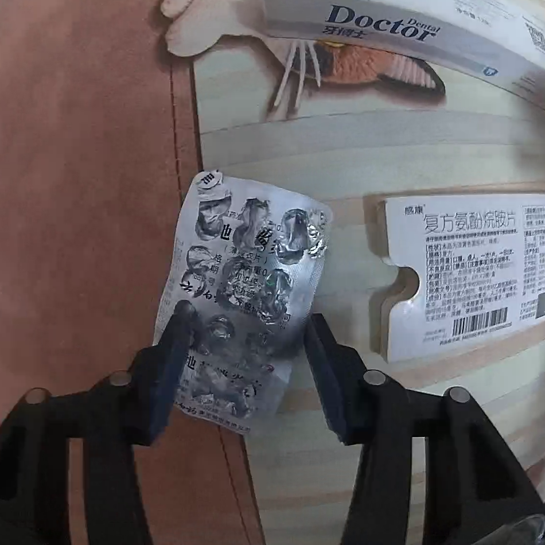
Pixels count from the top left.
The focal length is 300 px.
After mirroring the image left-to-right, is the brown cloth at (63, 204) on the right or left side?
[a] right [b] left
[a] right
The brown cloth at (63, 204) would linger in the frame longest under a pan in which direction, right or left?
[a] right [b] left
[b] left
